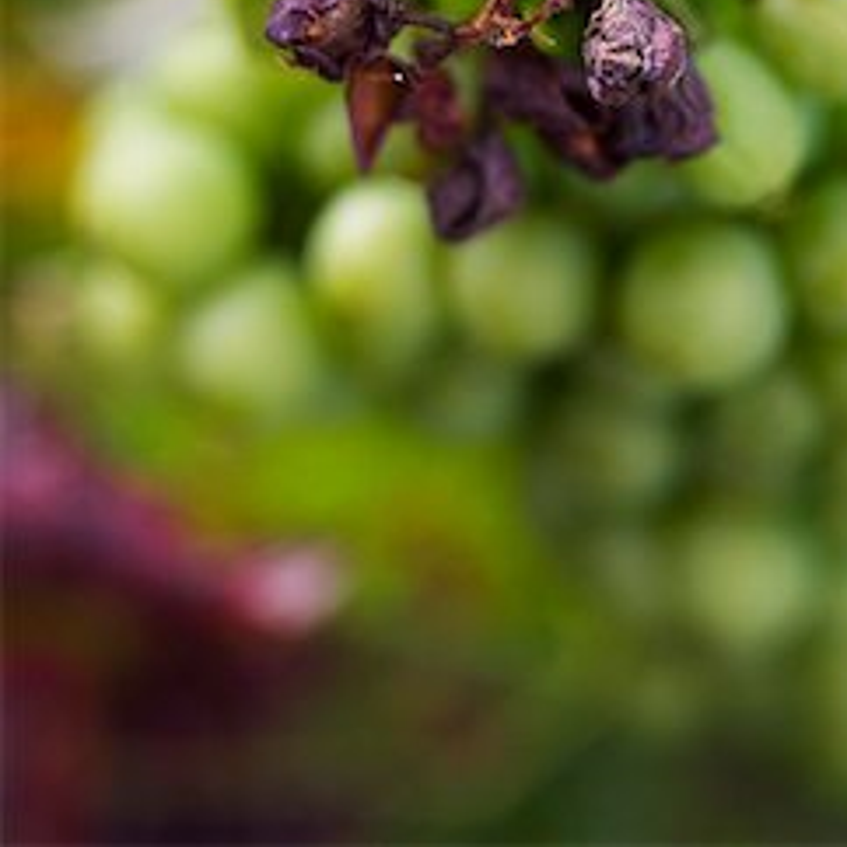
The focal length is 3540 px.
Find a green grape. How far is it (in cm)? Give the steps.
Location: (376, 274)
Opposite edges: (362, 183), (393, 376)
Apparent size = √((393 - 362)² + (376 - 183)²) = 195 px
Actual size ≈ 1.7 cm
Distance = focal length · actual size / apparent size = 3540 · 1.7 / 195 = 30.9 cm
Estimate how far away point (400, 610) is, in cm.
39.5
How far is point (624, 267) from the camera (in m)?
0.300
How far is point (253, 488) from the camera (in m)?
0.398
